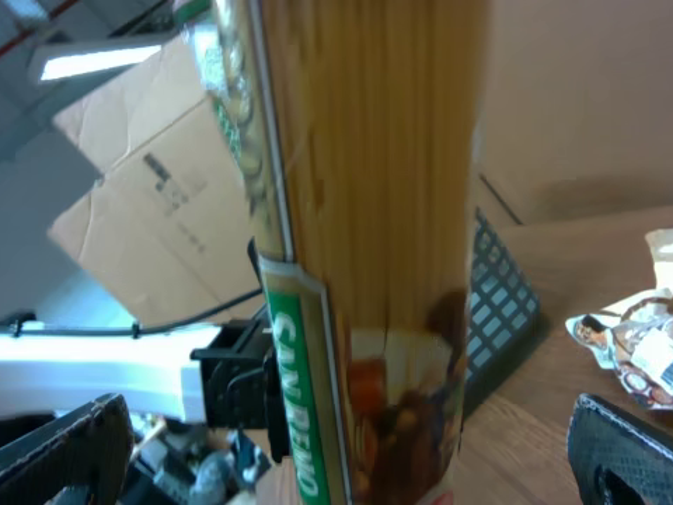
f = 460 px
### Which one is farther, camera-wise: the spot at <128, 372> or the spot at <491, 393>?
spot at <491, 393>

### Find the distance between the spot at <558, 159> and the camera. I need it in centimeters.
74.6

### Give the depth of the spot at <100, 352> relative to the camera. I need it in centimeters.
32.3

### please estimate depth for the spot at <502, 418>
I need it in centimeters.
55.7

### Tell which is farther away: the spot at <520, 474> or the spot at <87, 397>.
spot at <520, 474>

### In the actual world, the spot at <100, 352> is how far from the spot at <87, 397> (centimeters)?
3.3

